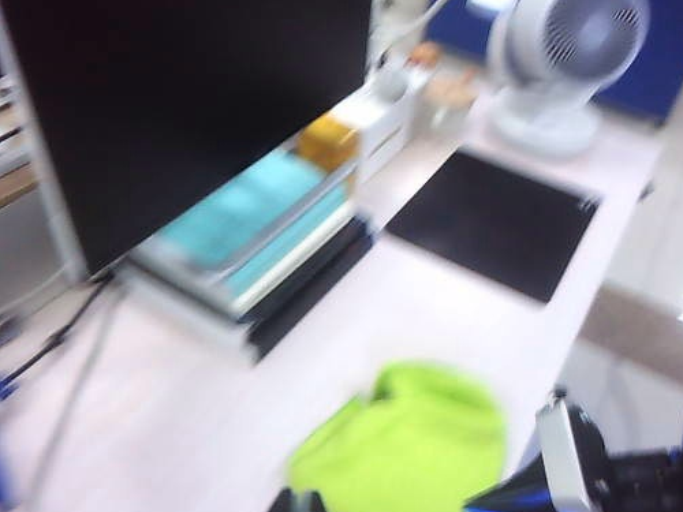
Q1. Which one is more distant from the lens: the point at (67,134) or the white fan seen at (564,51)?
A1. The more distant is the white fan seen at (564,51).

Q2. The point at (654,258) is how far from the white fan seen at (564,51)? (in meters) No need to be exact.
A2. It's about 1.41 meters.

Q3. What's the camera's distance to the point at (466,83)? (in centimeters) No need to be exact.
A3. Estimated at 116 centimeters.

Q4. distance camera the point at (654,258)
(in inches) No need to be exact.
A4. 86 inches.

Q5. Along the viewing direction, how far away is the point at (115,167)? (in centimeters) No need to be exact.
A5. Depth: 57 centimeters.

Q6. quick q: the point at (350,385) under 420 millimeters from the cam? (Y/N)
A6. N

